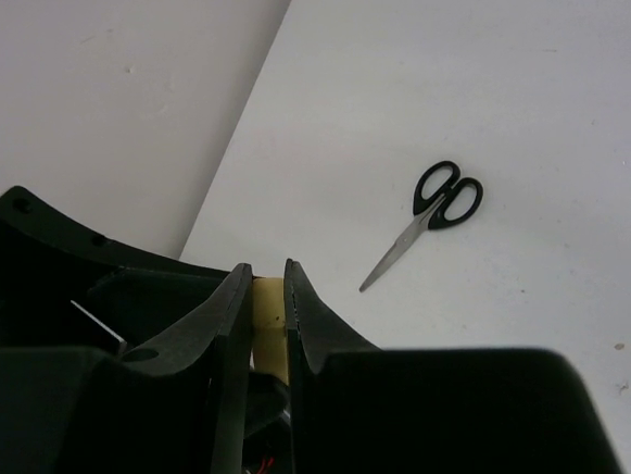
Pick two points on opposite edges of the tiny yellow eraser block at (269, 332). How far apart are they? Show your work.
Physical span ≈ 2.8 cm
Opposite edges: (269, 278), (270, 373)
Span in the image = √((270 - 269)² + (373 - 278)²) = 95 px
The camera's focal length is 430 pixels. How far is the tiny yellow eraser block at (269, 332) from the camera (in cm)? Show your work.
Distance from the camera = focal length · physical span / span in the image = 430 · 2.8 / 95 = 12.7 cm
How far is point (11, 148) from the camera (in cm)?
50.4
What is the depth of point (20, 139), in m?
0.51
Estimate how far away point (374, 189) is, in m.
0.47
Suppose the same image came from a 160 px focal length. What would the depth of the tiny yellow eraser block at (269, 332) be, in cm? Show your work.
Distance from the camera = focal length · physical span / span in the image = 160 · 2.8 / 95 = 4.7 cm
